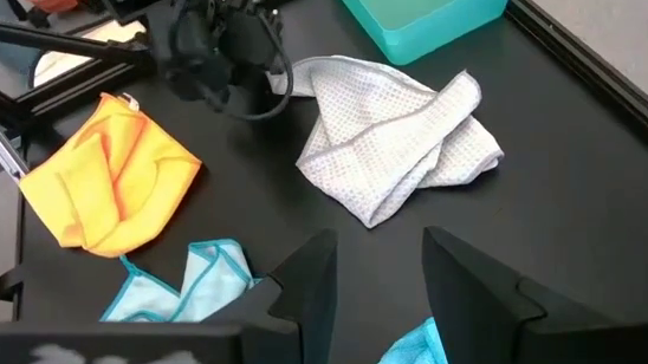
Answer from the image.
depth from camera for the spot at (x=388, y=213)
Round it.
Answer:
40 centimeters
